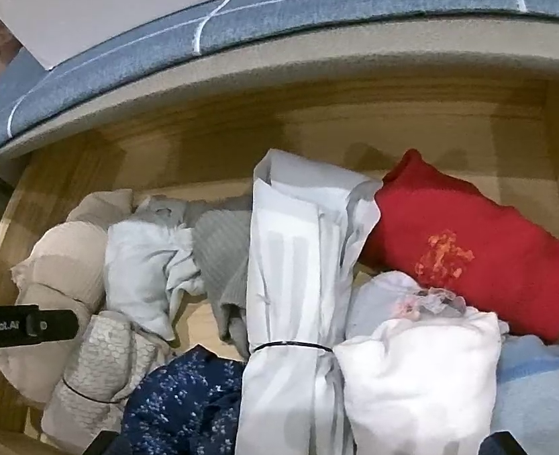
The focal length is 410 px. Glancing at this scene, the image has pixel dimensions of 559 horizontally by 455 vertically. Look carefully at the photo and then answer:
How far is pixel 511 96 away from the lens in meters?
0.26

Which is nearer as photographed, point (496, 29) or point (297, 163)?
point (496, 29)

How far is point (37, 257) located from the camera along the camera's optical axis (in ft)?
0.89

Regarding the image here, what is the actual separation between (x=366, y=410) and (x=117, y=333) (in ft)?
0.50

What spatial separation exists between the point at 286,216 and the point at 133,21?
138 mm

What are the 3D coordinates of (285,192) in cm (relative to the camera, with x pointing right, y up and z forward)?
(0.3, 1.8, 21.0)

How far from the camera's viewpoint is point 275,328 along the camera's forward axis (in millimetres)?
186

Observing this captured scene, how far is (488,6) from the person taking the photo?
4.89 inches

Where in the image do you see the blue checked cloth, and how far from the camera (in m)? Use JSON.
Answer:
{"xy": [373, 7], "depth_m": 0.139}

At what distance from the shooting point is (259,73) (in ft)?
0.50

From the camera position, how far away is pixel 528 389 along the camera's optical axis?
0.470 feet

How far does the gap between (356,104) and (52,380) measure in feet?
0.96

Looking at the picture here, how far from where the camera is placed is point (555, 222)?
0.724ft

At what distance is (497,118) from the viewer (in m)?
0.27

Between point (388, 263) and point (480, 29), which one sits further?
point (388, 263)

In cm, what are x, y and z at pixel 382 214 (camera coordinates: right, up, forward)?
(5.2, 0.7, 20.6)

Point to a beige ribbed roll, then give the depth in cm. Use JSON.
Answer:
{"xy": [65, 269], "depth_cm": 26.4}

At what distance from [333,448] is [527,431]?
8.4 centimetres

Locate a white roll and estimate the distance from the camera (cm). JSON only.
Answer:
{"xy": [413, 410], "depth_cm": 13.7}

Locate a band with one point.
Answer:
[293,343]

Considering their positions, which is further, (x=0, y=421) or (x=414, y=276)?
(x=0, y=421)
